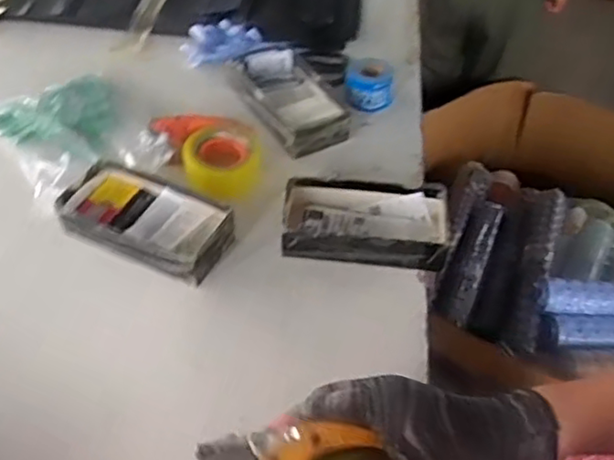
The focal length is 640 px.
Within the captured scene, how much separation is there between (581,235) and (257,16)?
2.746ft

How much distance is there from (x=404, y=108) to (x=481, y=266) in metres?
0.378

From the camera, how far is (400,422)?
0.397 metres

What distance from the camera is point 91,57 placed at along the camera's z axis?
1.208m

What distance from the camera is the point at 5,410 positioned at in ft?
2.235

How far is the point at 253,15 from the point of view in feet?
4.519

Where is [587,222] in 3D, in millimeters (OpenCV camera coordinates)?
(613, -17, 1402)

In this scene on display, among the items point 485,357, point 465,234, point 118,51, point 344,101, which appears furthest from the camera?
point 465,234

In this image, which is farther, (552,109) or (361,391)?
(552,109)

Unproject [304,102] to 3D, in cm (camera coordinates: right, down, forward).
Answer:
(-0.4, -21.2, 106.8)

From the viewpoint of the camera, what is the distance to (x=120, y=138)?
0.997m

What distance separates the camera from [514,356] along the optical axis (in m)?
1.025

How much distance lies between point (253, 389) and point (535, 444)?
0.400 meters

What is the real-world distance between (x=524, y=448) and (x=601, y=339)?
0.801 m

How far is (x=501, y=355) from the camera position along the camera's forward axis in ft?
3.315

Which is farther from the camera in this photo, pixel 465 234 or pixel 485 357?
pixel 465 234

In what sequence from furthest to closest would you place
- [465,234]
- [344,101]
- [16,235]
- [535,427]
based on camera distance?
1. [465,234]
2. [344,101]
3. [16,235]
4. [535,427]

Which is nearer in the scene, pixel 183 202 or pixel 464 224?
pixel 183 202

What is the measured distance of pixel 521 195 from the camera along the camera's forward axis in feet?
4.988

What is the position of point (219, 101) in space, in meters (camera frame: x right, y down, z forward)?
(-0.156, -0.230, 1.150)

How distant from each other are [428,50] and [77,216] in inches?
48.83

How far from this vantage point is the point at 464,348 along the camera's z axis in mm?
980

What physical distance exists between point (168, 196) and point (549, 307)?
2.258 feet
